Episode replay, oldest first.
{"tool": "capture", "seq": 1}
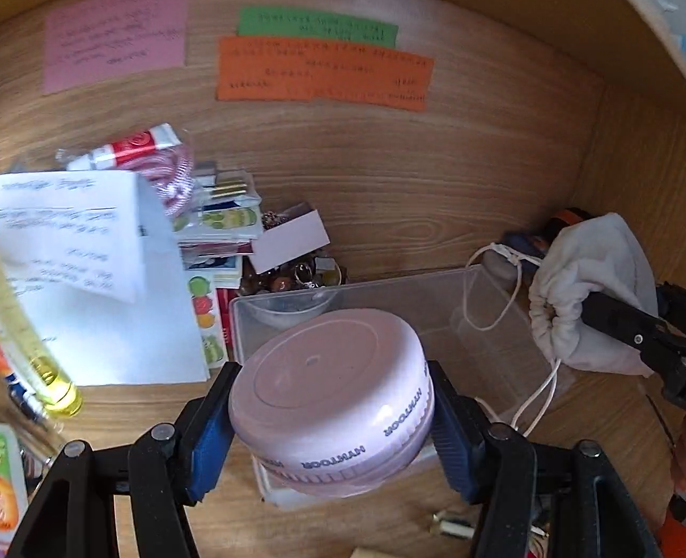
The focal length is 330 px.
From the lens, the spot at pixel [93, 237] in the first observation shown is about 0.12 m away.
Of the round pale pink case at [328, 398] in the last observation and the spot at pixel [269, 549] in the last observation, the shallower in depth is the round pale pink case at [328, 398] in the last observation.
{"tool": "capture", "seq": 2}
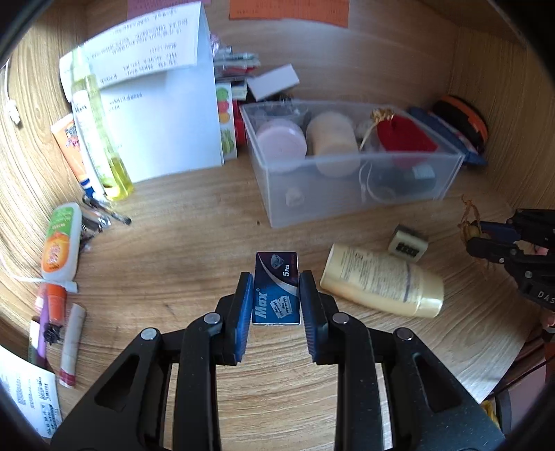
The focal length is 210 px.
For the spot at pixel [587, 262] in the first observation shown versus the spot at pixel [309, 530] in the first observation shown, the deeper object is the spot at pixel [309, 530] in the first observation shown.
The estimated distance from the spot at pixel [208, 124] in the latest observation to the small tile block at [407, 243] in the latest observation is 0.26 m.
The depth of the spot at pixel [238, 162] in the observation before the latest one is 0.29 m.
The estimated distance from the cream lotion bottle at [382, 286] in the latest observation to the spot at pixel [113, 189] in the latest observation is 0.32 m.
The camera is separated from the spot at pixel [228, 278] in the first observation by 0.24 m.
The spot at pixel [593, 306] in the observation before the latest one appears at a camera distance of 0.13 m.
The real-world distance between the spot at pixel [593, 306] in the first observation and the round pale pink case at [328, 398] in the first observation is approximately 0.14 m.
